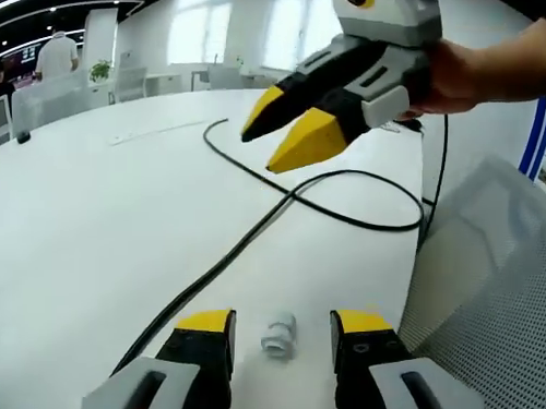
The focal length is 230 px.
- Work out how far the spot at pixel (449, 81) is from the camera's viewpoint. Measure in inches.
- 4.7 in
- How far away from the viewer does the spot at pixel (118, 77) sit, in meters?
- 2.392 m
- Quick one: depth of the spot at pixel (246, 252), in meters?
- 0.229 m
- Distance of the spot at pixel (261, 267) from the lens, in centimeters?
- 21.5 cm
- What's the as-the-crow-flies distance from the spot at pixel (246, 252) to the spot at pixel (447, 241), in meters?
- 0.287 m
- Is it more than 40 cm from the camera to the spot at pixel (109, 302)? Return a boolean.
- False
